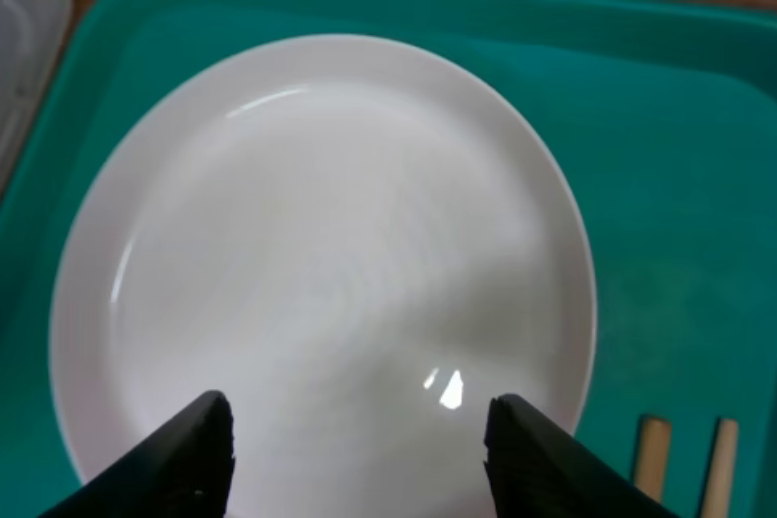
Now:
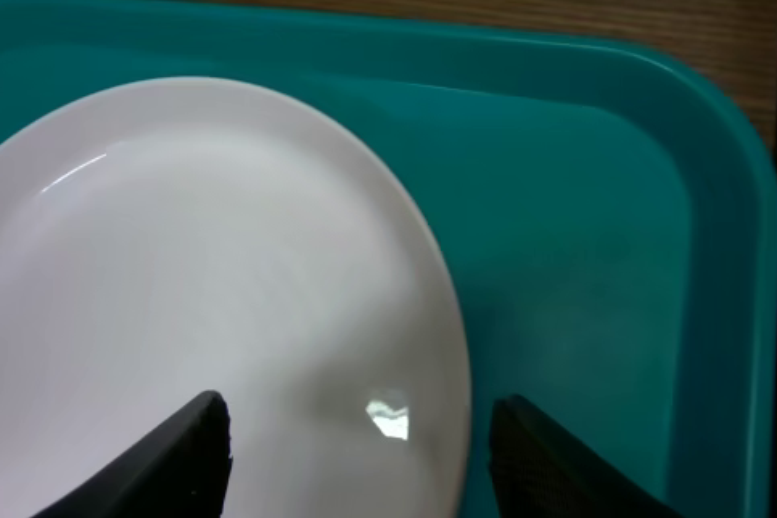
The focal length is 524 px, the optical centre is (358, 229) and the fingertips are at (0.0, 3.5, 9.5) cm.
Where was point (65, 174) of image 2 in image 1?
[227, 119]
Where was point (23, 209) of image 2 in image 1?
[189, 148]
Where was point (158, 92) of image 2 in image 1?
[315, 48]
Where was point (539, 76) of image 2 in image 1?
[670, 43]
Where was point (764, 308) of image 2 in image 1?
out of view
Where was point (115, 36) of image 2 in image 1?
out of view
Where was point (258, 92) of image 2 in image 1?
[407, 50]
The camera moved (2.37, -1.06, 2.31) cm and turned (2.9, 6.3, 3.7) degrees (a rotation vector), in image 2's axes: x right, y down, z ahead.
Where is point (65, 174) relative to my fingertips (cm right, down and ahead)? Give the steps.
Match in image 1: (227, 119)
Lens distortion: small
Corrected for the turn = (227, 119) rotated by (-2.9, -6.3, -3.7) degrees = (159, 154)
Disparity in x = 159 - 65 = 94 px
Pixels from centre = 159 - 358 = -199 px
Depth = (focal length * move right - pixels from centre * move ahead) / disparity = (524 * 2.37 - (-199) * 2.31) / 94 = (1241.88 - (-459.69)) / 94 = 1701.57 / 94 = 18.1 cm
Right of the camera = (x - centre x) * depth / focal length = (65 - 358) * 18.1 / 524 = -10.1 cm
Down from the camera = (y - centre y) * depth / focal length = (174 - 229) * 18.1 / 524 = -1.9 cm
Offset = (right, down, depth) - fingertips = (-10.1, -1.9, 18.1) - (0.0, 3.5, 9.5) = (-10.1, -5.4, 8.6) cm
Is that point where the fingertips would close? no
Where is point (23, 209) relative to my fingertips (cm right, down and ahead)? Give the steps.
Match in image 1: (189, 148)
Lens distortion: small
Corrected for the turn = (189, 148) rotated by (-2.9, -6.3, -3.7) degrees = (120, 185)
Disparity in x = 120 - 23 = 97 px
Pixels from centre = 120 - 358 = -238 px
Depth = (focal length * move right - pixels from centre * move ahead) / disparity = (524 * 2.37 - (-238) * 2.31) / 97 = (1241.88 - (-549.78)) / 97 = 1791.66 / 97 = 18.5 cm
Right of the camera: about -12.0 cm
Down from the camera: about -0.7 cm
Offset = (right, down, depth) - fingertips = (-12.0, -0.7, 18.5) - (0.0, 3.5, 9.5) = (-12.0, -4.2, 9.0) cm
Is that point where the fingertips would close? no
